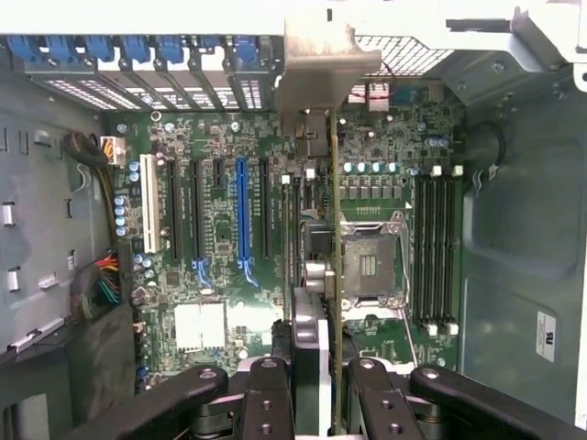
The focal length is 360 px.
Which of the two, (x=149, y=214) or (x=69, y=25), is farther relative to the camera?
(x=149, y=214)

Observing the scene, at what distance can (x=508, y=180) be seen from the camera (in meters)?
0.27

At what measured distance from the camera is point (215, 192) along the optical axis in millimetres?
327

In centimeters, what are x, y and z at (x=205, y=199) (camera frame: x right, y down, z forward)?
(-7.9, -2.2, 32.7)

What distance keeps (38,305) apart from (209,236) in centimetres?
14.0

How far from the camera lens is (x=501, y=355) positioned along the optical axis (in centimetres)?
28.5

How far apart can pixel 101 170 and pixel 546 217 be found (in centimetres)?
33.9

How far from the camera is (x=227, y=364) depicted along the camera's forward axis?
1.119 ft

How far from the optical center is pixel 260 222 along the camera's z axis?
33.0 cm

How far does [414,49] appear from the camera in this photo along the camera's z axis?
0.23 metres

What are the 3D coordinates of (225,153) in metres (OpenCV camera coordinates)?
(-0.061, -0.064, 0.325)

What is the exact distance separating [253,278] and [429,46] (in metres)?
0.23

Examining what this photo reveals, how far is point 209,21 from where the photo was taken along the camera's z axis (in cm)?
17.2

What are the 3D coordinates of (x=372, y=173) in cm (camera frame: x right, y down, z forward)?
(7.4, -4.7, 33.3)

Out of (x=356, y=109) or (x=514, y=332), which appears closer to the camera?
(x=514, y=332)

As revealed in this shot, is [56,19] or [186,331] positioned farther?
[186,331]

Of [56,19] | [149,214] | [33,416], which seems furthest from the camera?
[149,214]

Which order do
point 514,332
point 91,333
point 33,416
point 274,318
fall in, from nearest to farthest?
point 33,416 → point 91,333 → point 514,332 → point 274,318

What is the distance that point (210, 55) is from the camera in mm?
214

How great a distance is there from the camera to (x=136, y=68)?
0.700ft

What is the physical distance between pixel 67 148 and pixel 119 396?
0.641ft

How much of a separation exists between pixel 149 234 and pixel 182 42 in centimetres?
17.0

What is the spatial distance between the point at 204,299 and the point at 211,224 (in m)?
0.07
